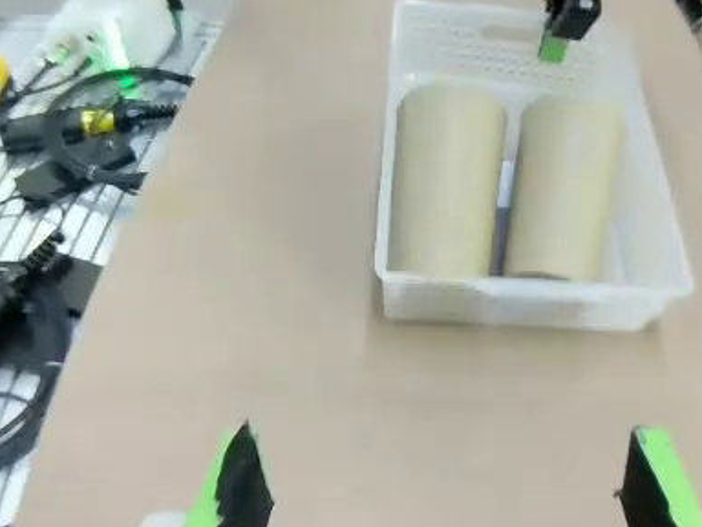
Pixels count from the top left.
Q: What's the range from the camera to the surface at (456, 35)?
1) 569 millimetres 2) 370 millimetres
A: 1)
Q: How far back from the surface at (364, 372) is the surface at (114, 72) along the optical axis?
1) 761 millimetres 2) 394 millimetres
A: 2)
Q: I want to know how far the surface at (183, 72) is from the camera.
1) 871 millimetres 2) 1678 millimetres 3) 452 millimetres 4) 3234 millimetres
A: 1)
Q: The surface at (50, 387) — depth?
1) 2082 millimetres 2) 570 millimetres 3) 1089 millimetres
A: 2)
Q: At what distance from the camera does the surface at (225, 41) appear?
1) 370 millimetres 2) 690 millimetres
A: 2)
